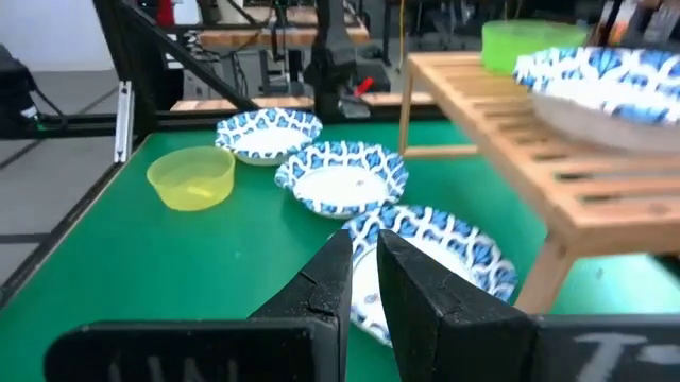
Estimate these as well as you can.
1. Give me the depth of the spot at (356, 120). Answer in a sentence.
The distance between the camera and the spot at (356, 120) comes out to 725 mm.
2. In three-dimensional space, how far apart are the spot at (182, 277) and the spot at (264, 48)? Answer in a sentence.
The spot at (264, 48) lies at a distance from the spot at (182, 277) of about 1675 mm.
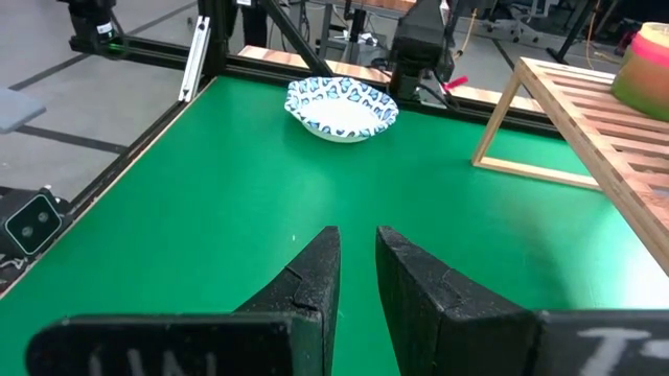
3. Give me the depth of the spot at (63, 157). Answer in a sentence.
The distance between the camera and the spot at (63, 157) comes out to 1807 mm.
4. In three-dimensional space, how far apart are the spot at (63, 157) and the spot at (597, 104)? Answer in a sentence.
The spot at (597, 104) lies at a distance from the spot at (63, 157) of about 2266 mm.
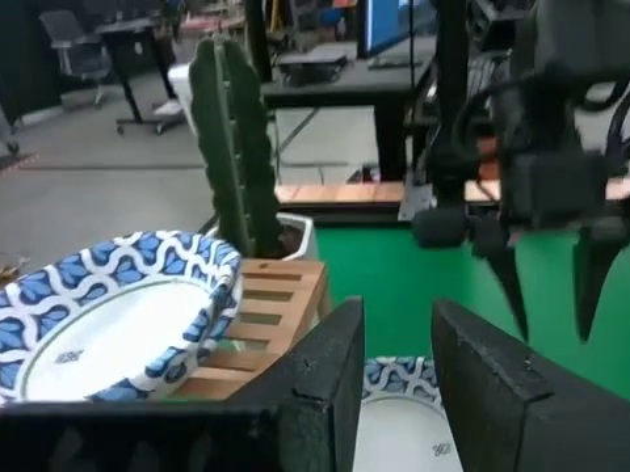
5. Give me the depth of the spot at (87, 106). Answer in a sentence.
The distance between the camera and the spot at (87, 106) comes out to 5898 mm.
6. In three-dimensional space, how far apart are the spot at (129, 53) and the spot at (87, 106)? Answer in a sentence.
The spot at (87, 106) lies at a distance from the spot at (129, 53) of about 1223 mm.
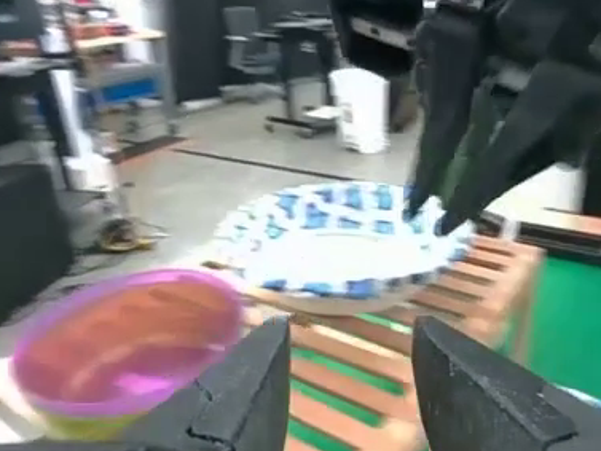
7. Give me the depth of the spot at (375, 153). Answer in a sentence.
The distance between the camera and the spot at (375, 153) comes out to 4520 mm.
8. In three-dimensional space, how far apart are the spot at (375, 153) and the spot at (547, 110)? Answer in a sentence.
The spot at (547, 110) lies at a distance from the spot at (375, 153) of about 4384 mm.
